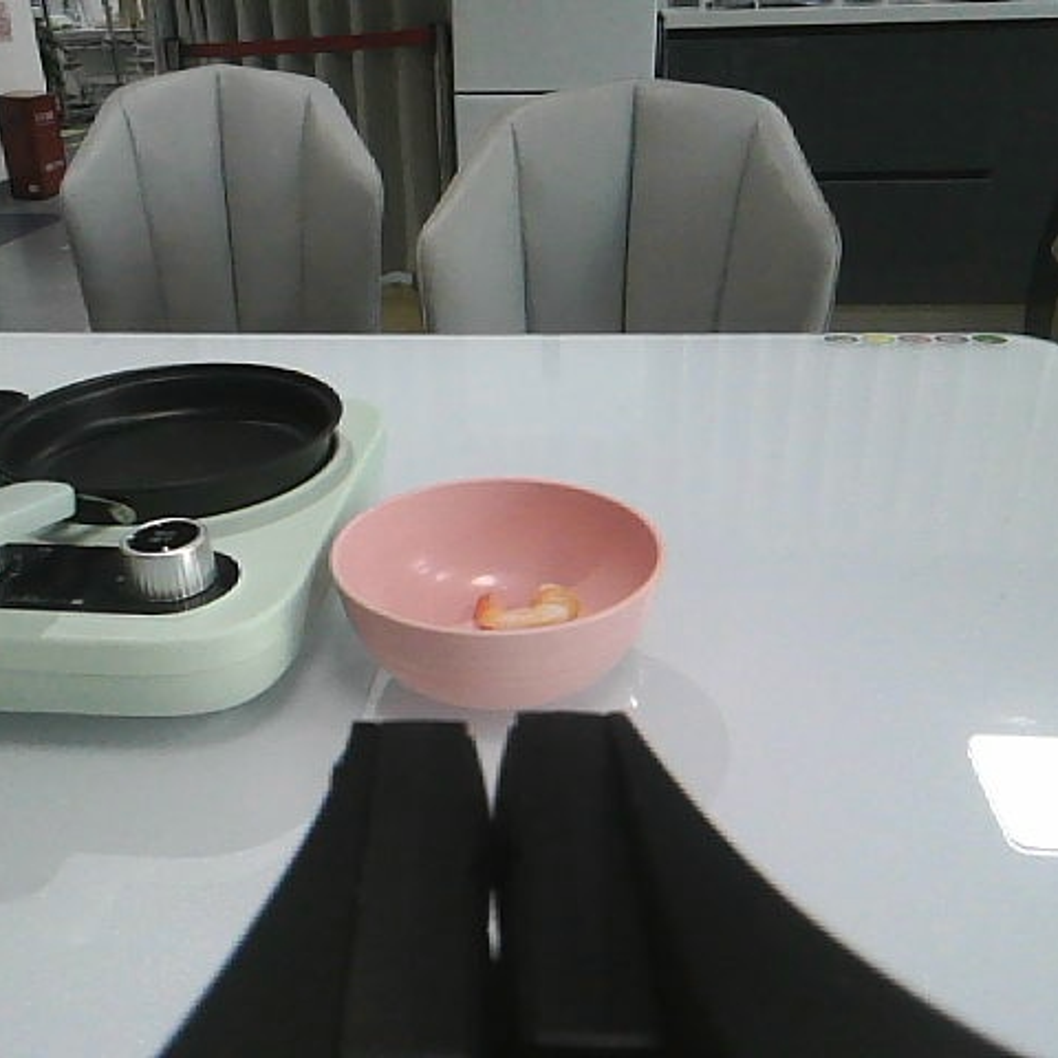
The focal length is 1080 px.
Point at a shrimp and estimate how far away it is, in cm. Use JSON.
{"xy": [552, 605], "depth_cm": 45.1}
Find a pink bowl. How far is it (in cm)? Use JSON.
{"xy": [415, 560], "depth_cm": 47.1}
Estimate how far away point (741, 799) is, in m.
0.381
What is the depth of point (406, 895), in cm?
8.3
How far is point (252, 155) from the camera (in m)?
1.730
